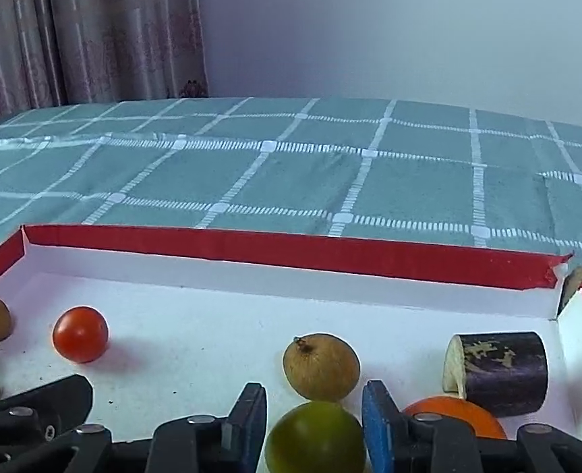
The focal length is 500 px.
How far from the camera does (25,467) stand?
0.07 meters

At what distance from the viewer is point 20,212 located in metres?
0.39

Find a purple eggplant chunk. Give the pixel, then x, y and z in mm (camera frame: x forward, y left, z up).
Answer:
(504, 370), at (168, -78, -48)

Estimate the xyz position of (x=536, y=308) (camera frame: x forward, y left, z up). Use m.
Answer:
(0.229, -0.122, -0.034)

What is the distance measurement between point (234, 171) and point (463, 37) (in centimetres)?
76.6

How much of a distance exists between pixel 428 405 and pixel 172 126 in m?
0.46

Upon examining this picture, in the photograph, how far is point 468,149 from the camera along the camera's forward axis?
436mm

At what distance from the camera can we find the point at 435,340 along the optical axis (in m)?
0.23

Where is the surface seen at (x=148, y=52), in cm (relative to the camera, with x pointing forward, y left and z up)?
(122.3, 37.2, 48.2)

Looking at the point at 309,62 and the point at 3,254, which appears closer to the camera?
the point at 3,254

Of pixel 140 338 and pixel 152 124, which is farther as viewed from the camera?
pixel 152 124

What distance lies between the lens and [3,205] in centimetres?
40.2

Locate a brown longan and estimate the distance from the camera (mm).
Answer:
[322,366], 191 mm

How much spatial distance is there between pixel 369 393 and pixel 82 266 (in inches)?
8.48

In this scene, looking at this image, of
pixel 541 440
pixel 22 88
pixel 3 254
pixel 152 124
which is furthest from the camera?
pixel 22 88

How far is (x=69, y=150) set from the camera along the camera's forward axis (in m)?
0.50

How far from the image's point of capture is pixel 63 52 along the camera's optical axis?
3.208ft

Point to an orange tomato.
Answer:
(484,422)

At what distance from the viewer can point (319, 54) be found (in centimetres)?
115.3

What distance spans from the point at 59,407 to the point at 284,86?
1184 mm
